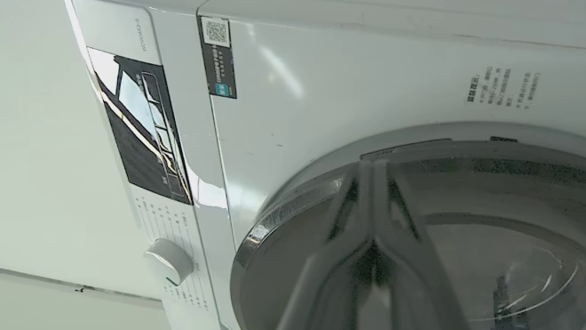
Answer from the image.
(1) whats closer to the camera the spot at pixel (552, 96) or the spot at pixel (64, 205)
Solution: the spot at pixel (552, 96)
(2) Locate the washing machine door with one point.
Solution: (558, 297)
(3) What distance is the spot at pixel (352, 20) from the camera at?
Solution: 31.5 cm
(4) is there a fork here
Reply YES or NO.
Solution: NO
